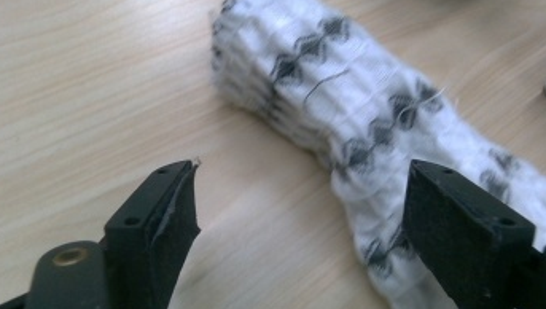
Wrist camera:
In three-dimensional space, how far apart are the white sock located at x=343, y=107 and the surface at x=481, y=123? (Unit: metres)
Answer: The white sock located at x=343, y=107 and the surface at x=481, y=123 are 0.089 m apart.
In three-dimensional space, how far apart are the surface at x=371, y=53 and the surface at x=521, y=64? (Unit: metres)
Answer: The surface at x=371, y=53 and the surface at x=521, y=64 are 0.122 m apart.
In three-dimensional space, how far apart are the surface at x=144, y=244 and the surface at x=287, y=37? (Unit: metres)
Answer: The surface at x=144, y=244 and the surface at x=287, y=37 are 0.091 m apart.
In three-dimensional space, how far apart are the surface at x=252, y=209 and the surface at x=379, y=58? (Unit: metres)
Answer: The surface at x=252, y=209 and the surface at x=379, y=58 are 0.073 m apart.
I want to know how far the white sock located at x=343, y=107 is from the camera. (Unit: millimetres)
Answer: The depth of the white sock located at x=343, y=107 is 121 mm.
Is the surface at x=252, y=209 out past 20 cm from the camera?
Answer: Nope.
